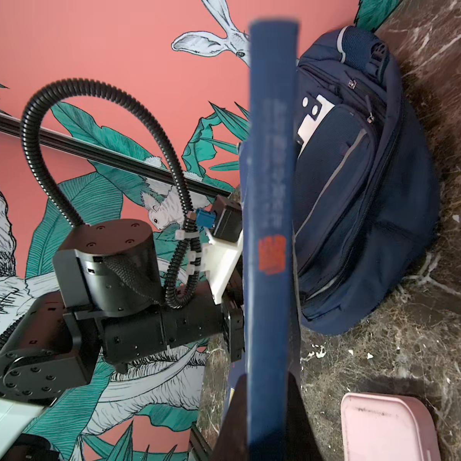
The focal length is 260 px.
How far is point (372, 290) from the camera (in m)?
0.262
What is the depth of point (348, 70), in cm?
37.0
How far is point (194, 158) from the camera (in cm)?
81.5
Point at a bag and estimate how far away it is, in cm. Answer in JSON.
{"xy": [366, 191], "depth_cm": 25.4}
